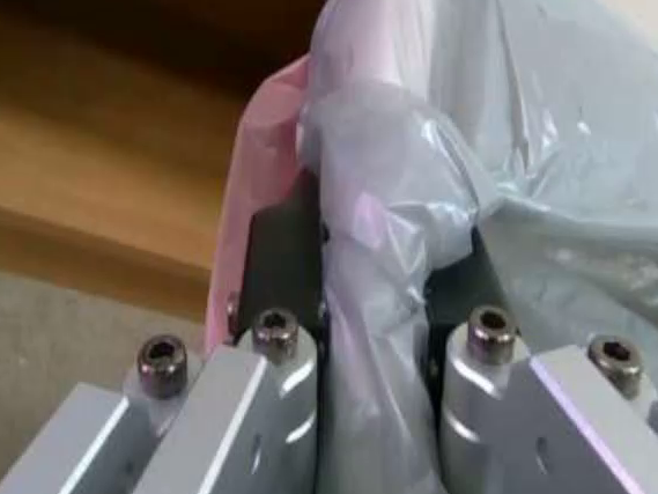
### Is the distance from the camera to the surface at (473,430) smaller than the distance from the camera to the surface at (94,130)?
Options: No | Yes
Yes

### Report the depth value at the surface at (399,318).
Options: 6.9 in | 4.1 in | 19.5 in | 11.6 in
4.1 in

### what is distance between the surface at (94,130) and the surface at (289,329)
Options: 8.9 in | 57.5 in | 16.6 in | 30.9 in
16.6 in

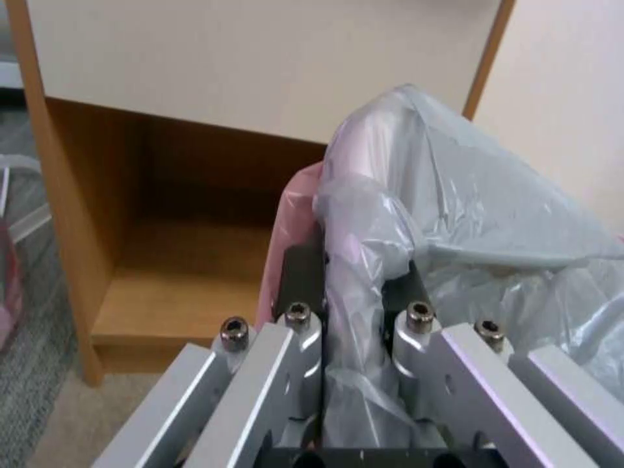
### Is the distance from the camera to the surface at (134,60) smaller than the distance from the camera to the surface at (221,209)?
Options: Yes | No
Yes

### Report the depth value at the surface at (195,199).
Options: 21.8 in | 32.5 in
21.8 in

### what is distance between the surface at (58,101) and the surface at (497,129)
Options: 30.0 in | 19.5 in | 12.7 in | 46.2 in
30.0 in

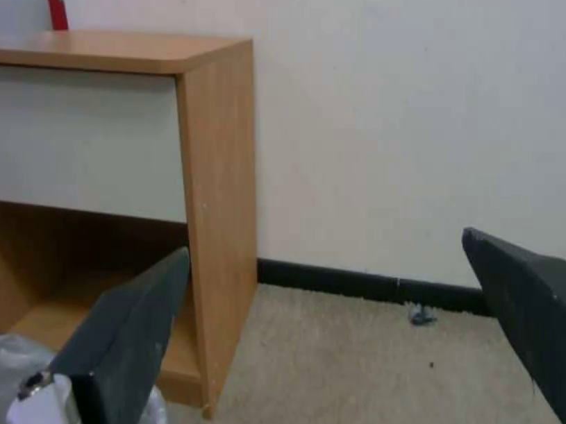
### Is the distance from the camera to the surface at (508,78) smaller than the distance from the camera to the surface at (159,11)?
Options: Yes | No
Yes

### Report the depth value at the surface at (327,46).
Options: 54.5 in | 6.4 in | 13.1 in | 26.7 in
26.7 in

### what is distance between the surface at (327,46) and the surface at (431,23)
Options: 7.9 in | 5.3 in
7.9 in

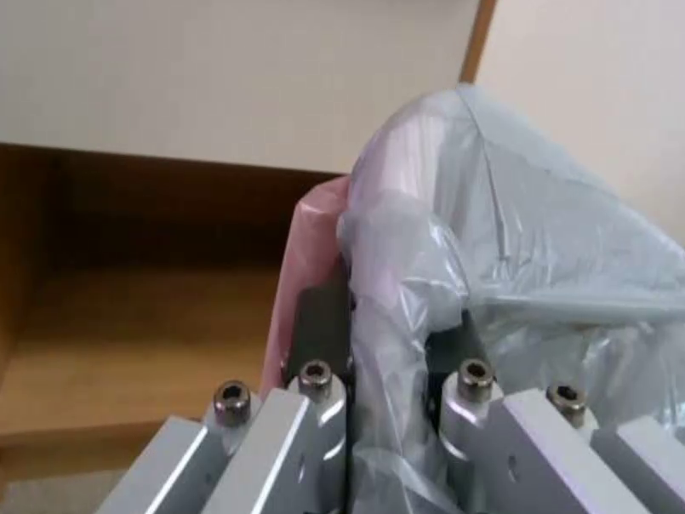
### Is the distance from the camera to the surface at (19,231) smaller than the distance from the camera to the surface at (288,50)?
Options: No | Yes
No

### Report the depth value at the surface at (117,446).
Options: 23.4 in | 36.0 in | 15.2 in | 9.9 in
15.2 in

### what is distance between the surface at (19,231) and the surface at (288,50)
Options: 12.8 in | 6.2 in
12.8 in

